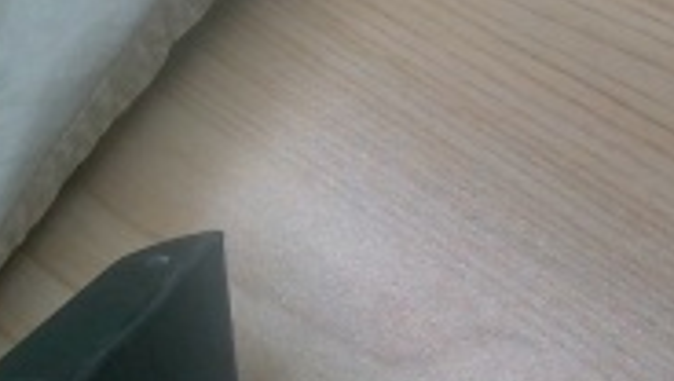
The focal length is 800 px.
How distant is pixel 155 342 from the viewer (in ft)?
0.23

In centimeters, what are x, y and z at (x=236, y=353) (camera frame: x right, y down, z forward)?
(-1.3, 2.2, 10.8)

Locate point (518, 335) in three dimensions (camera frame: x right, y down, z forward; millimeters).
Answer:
(24, 19, 102)

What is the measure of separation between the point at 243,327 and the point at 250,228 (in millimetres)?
15

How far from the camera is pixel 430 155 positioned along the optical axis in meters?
0.12

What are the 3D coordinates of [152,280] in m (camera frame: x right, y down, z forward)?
(-0.016, 0.008, 0.076)

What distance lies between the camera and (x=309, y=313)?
0.356 feet

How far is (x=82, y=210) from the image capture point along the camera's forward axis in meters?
0.12

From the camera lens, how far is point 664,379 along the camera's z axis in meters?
0.10

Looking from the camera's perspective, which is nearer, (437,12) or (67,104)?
(67,104)

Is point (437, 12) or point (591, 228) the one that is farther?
point (437, 12)

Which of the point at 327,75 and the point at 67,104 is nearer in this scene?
the point at 67,104

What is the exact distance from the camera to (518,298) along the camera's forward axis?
0.343 feet

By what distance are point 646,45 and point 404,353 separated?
0.06m

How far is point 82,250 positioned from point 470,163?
5.6 centimetres

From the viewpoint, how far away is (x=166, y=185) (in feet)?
0.40

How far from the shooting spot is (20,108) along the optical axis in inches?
4.16

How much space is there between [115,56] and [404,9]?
0.05 m

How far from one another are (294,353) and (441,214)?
1.10 inches

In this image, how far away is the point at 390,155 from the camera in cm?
12.0

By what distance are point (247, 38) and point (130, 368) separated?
0.258 feet
